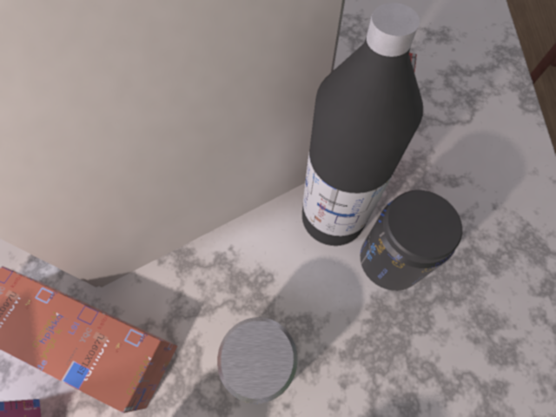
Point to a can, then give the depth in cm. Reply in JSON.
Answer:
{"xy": [257, 360], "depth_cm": 34.2}

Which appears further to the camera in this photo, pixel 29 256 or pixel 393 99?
pixel 29 256

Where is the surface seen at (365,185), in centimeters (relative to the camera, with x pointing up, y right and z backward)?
(2.1, 8.0, -34.7)

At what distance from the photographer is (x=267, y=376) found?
33.6 cm

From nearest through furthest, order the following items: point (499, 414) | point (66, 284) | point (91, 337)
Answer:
point (91, 337)
point (499, 414)
point (66, 284)

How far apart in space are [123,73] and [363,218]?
290mm

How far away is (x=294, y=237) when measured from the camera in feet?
1.665

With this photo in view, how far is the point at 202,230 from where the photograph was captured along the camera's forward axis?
19.59 inches

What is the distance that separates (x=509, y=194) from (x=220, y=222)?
0.407 m

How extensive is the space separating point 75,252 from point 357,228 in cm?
31.4

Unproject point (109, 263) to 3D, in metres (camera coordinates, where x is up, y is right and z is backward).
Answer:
(-0.065, -0.198, -0.440)

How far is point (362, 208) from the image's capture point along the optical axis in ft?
1.301

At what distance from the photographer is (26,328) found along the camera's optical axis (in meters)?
0.394

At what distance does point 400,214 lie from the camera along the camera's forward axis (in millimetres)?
381

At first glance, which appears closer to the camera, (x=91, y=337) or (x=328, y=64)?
(x=328, y=64)

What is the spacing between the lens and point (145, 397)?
40.6cm

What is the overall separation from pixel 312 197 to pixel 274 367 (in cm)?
17.9

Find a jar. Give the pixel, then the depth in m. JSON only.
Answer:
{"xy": [410, 240], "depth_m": 0.369}

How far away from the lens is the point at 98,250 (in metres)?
0.405
